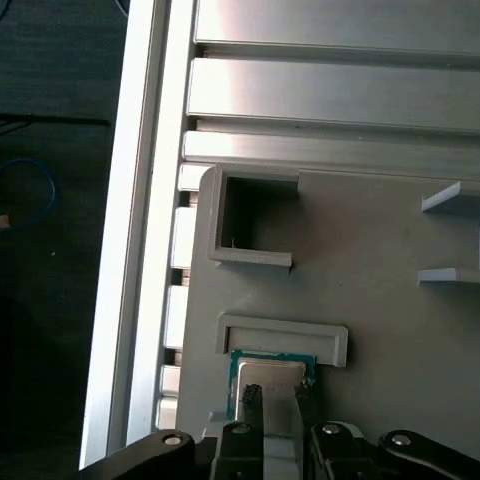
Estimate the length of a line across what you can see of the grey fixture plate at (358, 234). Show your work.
Real size ~ 12.2 cm
Edge pixels: (376, 438), (395, 176)
Size in pixels = sqrt((395 - 376)**2 + (438 - 176)**2) = 263 px
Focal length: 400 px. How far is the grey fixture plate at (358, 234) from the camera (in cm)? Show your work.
Distance from the camera = focal length * real size / size in pixels = 400 * 12.2 / 263 = 18.6 cm
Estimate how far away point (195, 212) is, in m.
0.201
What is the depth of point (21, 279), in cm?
108.5
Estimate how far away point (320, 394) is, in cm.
18.4
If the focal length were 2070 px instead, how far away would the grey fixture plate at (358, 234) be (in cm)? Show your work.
Distance from the camera = focal length * real size / size in pixels = 2070 * 12.2 / 263 = 96.0 cm
